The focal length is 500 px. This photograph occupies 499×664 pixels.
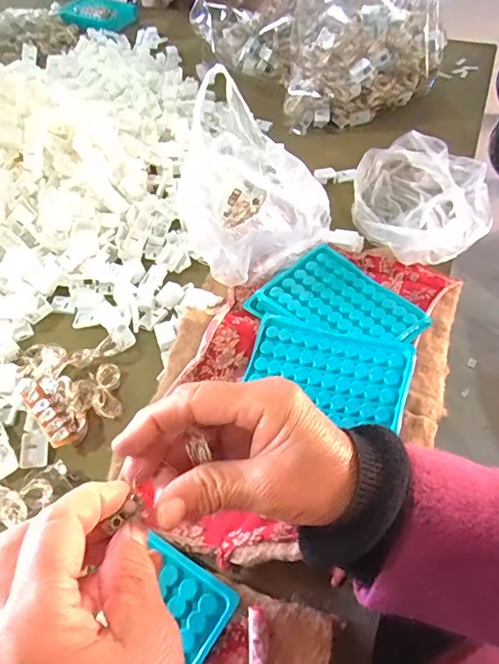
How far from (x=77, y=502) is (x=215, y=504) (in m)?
0.068

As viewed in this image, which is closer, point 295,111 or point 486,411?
point 295,111

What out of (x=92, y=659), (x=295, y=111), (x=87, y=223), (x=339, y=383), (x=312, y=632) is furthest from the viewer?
(x=295, y=111)

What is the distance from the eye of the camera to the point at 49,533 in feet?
0.644

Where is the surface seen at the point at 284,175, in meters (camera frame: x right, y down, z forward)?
(0.032, -0.144, 0.458)

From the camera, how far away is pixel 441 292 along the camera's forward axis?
471 millimetres

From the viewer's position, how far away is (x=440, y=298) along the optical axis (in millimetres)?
465

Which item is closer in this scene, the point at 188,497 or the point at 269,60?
the point at 188,497

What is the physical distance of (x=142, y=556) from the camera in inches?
8.99

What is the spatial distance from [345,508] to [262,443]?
0.052 meters

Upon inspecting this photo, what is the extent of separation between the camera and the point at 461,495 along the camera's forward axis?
268 millimetres

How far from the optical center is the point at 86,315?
0.475 metres

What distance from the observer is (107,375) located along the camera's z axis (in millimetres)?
426

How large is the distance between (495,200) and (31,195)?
5.085 ft

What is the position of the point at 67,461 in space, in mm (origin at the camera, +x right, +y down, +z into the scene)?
(-142, 101, 387)

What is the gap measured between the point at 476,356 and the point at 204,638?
115.5cm

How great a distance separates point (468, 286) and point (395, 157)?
0.856 m

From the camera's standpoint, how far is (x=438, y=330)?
44.6 centimetres

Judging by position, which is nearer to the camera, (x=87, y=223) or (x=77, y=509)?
(x=77, y=509)

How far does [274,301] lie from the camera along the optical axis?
454 millimetres

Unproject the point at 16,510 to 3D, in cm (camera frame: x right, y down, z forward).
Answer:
(-16.3, 12.5, 34.7)

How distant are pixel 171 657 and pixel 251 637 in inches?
4.72

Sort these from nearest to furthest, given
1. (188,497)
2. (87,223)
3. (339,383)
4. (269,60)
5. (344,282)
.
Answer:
1. (188,497)
2. (339,383)
3. (344,282)
4. (87,223)
5. (269,60)
